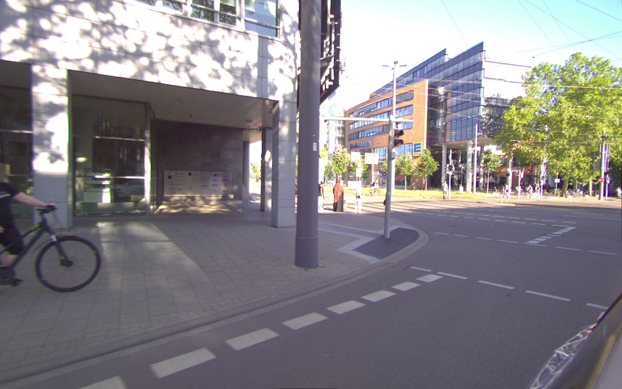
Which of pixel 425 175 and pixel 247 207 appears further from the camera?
pixel 425 175

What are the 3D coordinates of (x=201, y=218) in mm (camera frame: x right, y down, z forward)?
(-3578, 911, 10950)

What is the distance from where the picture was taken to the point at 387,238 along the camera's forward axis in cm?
931

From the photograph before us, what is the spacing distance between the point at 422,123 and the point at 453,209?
57374 mm

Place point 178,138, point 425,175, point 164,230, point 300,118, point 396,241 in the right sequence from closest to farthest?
point 300,118 → point 164,230 → point 396,241 → point 178,138 → point 425,175

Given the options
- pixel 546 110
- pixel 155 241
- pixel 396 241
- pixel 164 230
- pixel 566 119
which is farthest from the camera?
pixel 546 110

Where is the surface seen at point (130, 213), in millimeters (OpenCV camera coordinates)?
(-5914, 733, 10772)

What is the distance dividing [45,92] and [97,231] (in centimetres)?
325

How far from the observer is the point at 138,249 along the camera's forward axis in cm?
644

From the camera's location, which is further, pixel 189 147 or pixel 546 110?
pixel 546 110

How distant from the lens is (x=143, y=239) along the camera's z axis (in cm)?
728

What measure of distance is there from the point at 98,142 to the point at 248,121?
803 centimetres

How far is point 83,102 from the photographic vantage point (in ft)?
36.3

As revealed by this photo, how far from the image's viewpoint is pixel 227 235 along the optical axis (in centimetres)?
833

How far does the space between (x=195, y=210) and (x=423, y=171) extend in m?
64.6

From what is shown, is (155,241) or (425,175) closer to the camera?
(155,241)

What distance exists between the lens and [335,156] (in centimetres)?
4451

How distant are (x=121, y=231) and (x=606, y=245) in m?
12.7

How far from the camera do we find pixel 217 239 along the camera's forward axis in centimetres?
778

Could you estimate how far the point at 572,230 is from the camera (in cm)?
1133

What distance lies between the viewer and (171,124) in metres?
17.2

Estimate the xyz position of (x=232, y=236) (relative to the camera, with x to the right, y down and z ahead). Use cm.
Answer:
(-188, 112, 812)

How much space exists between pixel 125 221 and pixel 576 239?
13.3m
